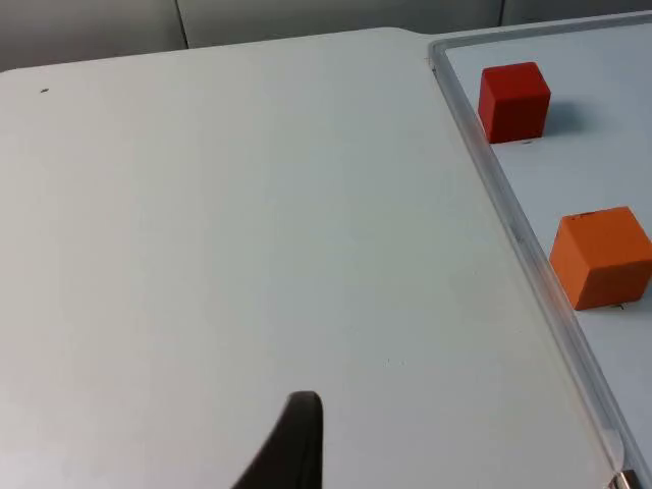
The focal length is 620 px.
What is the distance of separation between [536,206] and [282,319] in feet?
0.773

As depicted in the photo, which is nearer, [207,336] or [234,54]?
[207,336]

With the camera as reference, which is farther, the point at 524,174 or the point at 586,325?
the point at 524,174

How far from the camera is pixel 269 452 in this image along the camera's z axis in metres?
0.088

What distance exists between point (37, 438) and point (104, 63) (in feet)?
1.497

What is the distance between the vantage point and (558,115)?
0.607 metres

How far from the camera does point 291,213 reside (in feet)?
1.790

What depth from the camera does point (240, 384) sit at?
17.22 inches

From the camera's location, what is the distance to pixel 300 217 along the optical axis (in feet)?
1.779

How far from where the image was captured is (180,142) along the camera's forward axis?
617 mm

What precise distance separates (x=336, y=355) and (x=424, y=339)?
65 millimetres

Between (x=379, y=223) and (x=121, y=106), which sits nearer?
(x=379, y=223)

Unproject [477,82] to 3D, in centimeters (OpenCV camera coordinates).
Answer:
(15.3, -18.0, 65.1)

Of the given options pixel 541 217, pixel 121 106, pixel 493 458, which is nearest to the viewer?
pixel 493 458

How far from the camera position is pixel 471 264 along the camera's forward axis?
498 mm

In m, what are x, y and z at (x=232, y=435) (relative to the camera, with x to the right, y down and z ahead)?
(-0.063, 0.118, 0.413)

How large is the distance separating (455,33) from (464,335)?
409mm

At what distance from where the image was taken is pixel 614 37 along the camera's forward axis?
2.269 feet

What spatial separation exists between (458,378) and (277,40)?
0.477 metres

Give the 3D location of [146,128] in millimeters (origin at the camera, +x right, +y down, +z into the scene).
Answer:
(-185, -128, 634)

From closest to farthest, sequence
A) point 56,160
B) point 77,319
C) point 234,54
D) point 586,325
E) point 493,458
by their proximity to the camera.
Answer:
1. point 493,458
2. point 586,325
3. point 77,319
4. point 56,160
5. point 234,54

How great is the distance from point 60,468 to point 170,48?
54.5cm

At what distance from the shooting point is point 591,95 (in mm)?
625
